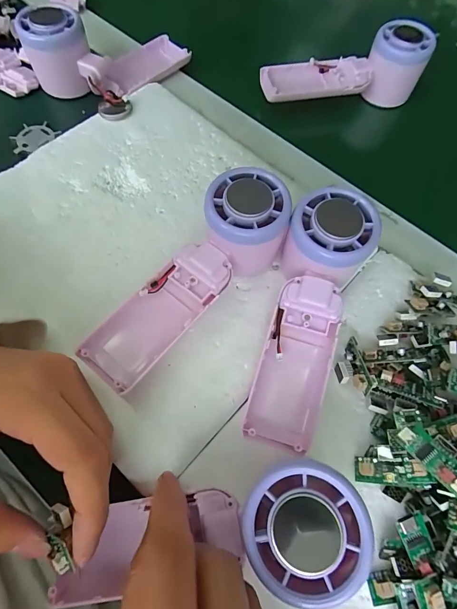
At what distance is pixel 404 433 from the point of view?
7.33 inches

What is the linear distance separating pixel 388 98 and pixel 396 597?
418mm

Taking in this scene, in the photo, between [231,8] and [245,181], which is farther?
[231,8]

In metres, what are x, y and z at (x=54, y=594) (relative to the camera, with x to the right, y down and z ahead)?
(-0.091, 0.151, 0.174)

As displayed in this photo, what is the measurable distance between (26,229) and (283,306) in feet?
0.664

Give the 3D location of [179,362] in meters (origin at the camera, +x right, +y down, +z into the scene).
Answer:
(-0.033, 0.039, 0.226)

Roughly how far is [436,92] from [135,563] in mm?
771

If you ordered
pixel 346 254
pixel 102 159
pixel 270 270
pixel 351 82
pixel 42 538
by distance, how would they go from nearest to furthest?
pixel 42 538 < pixel 346 254 < pixel 270 270 < pixel 102 159 < pixel 351 82

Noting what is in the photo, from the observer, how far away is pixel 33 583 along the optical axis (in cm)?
24.5

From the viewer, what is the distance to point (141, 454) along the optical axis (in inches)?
8.13

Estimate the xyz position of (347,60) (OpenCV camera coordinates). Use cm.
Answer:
(12.0, -24.5, 34.8)

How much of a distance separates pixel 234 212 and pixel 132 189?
0.394 feet

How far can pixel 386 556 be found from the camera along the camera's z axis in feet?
0.610

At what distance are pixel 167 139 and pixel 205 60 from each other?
60.9 cm

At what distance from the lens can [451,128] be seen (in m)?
0.646

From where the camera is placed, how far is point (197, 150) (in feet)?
0.993

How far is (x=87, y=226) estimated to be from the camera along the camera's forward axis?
267mm

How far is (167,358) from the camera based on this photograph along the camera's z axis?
8.87 inches

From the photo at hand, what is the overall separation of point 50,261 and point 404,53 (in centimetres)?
36.9

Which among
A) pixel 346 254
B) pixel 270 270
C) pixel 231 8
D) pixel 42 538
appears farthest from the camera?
pixel 231 8

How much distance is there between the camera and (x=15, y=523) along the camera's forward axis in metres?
0.149

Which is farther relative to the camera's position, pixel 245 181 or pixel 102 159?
pixel 102 159

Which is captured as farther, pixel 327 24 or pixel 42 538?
pixel 327 24
